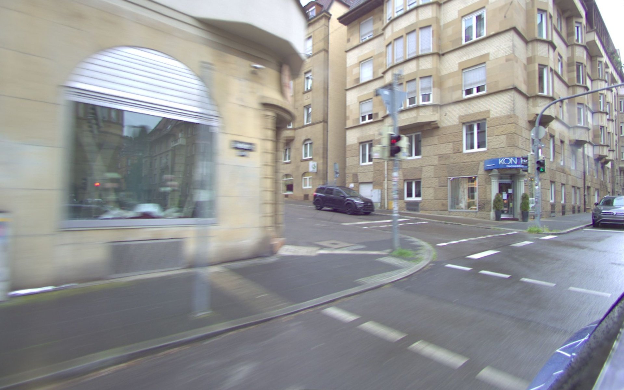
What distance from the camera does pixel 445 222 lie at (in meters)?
16.5

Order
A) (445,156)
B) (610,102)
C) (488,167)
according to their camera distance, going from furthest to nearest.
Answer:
(610,102), (445,156), (488,167)

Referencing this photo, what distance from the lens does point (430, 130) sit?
842 inches

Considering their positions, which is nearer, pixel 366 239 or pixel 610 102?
pixel 366 239

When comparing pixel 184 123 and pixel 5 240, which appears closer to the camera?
pixel 5 240

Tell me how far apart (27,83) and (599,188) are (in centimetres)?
4286

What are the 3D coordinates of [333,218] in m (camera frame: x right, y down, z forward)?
(1.37, 1.36, 16.95)

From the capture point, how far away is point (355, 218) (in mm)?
17004

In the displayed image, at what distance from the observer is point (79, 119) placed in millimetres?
5238

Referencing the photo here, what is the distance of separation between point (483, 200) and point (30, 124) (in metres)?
20.0

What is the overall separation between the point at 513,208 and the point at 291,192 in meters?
19.9

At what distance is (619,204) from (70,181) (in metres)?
21.9

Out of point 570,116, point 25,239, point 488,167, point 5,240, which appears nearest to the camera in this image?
point 5,240

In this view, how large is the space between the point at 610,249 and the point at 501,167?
9847 millimetres

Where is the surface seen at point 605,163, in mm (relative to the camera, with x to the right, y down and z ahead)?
(32330, -2861, 35060)

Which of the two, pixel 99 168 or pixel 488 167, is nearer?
pixel 99 168

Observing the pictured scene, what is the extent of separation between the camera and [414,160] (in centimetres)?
2223

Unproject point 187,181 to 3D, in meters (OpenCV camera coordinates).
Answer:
(-2.41, -0.18, 6.45)

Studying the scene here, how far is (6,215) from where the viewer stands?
406cm

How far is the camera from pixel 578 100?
83.8ft

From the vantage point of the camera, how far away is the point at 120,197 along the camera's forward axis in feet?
17.2

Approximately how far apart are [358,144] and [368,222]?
11934mm

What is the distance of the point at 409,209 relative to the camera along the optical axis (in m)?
22.5
